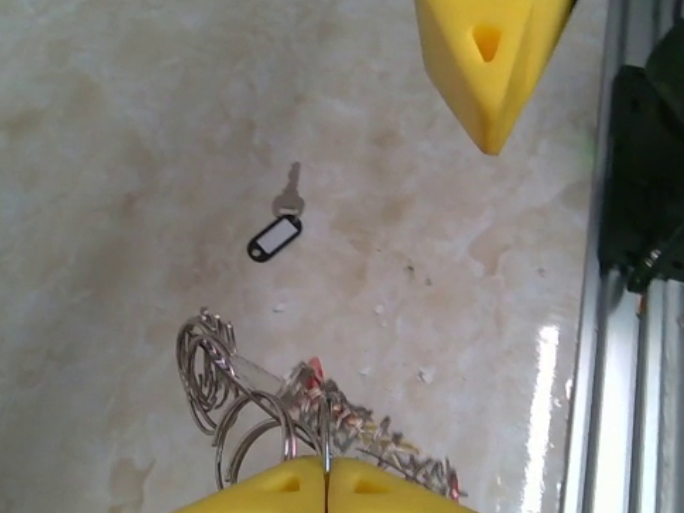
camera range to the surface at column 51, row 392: 14.8 inches
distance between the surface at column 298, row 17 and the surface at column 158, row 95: 6.0 inches
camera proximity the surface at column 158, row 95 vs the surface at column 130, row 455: the surface at column 130, row 455
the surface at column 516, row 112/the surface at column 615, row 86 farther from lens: the surface at column 615, row 86
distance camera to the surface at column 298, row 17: 21.0 inches
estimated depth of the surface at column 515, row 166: 18.4 inches
